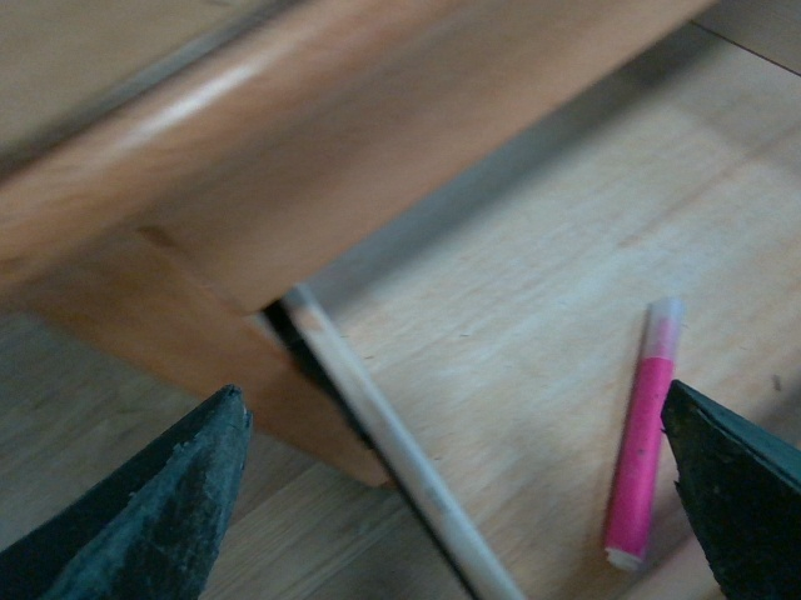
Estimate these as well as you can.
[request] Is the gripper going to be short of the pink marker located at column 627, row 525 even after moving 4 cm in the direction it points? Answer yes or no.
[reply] Yes
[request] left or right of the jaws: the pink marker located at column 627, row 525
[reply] Right
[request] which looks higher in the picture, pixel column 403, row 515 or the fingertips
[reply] The fingertips
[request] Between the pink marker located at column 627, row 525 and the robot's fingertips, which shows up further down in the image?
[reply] The pink marker located at column 627, row 525
